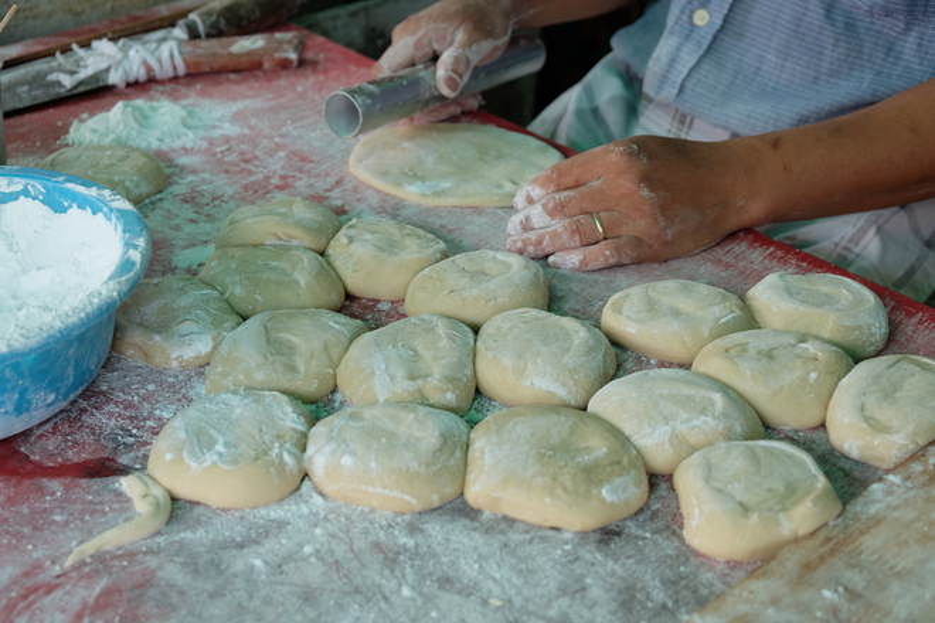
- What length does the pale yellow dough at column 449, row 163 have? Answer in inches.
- I'd put the pale yellow dough at column 449, row 163 at 6.3 inches.
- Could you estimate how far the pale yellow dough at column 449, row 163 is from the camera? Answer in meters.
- Roughly 0.839 meters.
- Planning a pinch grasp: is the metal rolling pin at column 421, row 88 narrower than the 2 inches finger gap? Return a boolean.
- true
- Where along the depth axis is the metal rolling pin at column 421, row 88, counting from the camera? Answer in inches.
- Close to 33.4 inches.
